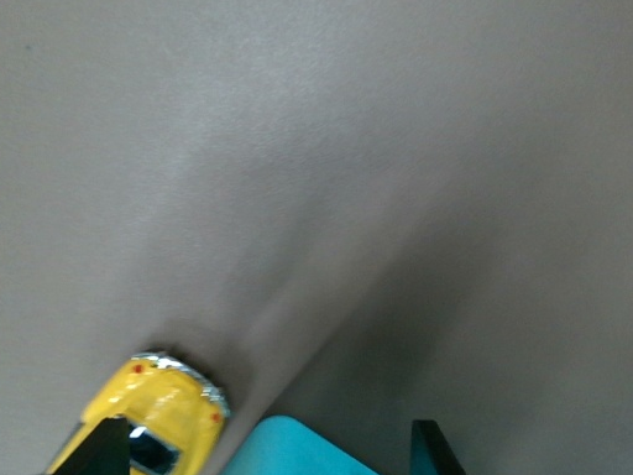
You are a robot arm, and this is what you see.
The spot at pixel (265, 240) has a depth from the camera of 18.2 cm.
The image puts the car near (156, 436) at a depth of 16.4 cm.
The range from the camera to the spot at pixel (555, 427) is 19.7 cm.
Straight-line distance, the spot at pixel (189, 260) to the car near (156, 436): 6.4 cm.
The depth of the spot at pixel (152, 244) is 17.9 cm.
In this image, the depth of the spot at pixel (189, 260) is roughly 18.1 cm.
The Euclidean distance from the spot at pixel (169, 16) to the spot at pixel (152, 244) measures 8.3 cm.
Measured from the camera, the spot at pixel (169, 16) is 17.1 cm away.
